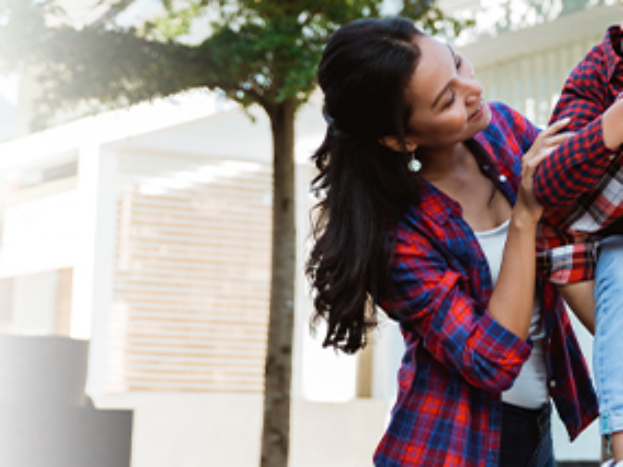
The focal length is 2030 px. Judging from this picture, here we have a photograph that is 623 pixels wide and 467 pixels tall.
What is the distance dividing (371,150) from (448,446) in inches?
13.8

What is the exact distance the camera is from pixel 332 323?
2.48 metres

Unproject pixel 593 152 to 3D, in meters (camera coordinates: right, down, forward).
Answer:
(0.30, -0.09, 2.25)

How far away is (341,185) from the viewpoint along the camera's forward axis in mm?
2425

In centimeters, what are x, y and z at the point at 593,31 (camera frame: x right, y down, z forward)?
(146, -106, 1105)

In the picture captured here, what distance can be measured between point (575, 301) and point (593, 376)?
14 cm

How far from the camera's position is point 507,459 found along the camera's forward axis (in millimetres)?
2463

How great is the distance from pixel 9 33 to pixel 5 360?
8.05ft

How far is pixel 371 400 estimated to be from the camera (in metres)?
14.1

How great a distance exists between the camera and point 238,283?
48.7 feet

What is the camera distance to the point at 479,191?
2.54m

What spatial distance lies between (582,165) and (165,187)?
41.3 feet

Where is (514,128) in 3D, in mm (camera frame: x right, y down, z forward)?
(250, -132, 2616)

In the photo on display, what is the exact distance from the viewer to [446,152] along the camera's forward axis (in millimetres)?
2501

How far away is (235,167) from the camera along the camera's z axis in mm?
14682

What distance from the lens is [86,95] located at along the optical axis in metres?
8.98

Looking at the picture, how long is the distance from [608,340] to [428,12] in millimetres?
7408
